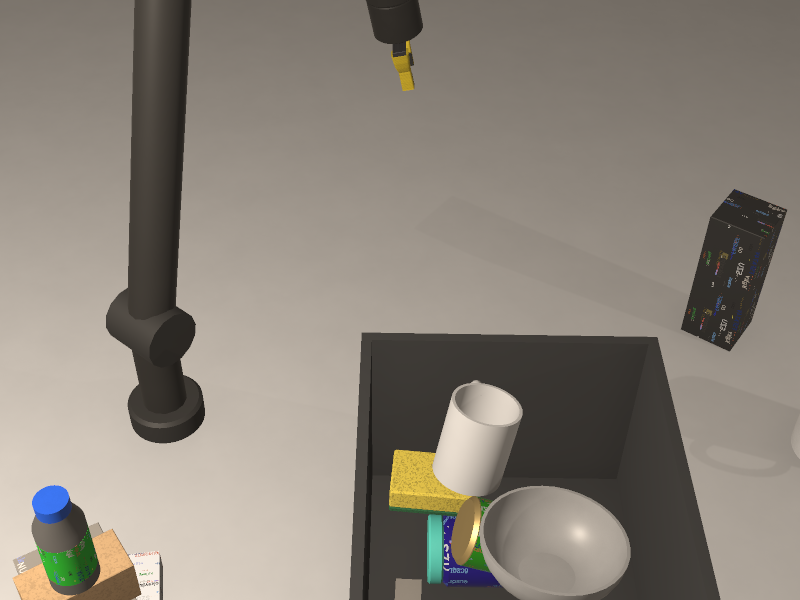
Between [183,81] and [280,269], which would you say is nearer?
[183,81]

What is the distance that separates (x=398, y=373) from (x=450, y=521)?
15.9cm

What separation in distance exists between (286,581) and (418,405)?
0.230 m

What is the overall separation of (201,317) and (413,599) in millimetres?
519

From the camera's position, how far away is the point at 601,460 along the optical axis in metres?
1.217

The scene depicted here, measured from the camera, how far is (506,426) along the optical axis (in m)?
1.000

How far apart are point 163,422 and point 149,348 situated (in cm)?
12.9

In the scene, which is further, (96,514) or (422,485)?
(96,514)

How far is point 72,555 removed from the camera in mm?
926

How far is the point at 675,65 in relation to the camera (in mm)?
1927

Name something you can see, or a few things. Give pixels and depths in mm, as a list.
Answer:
- box (732, 268): 1322 mm
- mug (474, 442): 1006 mm

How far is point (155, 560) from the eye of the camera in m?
1.121

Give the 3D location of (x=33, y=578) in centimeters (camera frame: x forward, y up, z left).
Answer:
(97.4, -25.0, 32.9)

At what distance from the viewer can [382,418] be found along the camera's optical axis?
1.172 metres

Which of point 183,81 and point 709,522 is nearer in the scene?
point 183,81

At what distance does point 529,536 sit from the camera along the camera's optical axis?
3.309 feet

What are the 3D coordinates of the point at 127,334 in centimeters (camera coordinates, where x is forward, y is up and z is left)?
(117.4, -3.7, 29.5)

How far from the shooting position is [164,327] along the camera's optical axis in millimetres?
1161
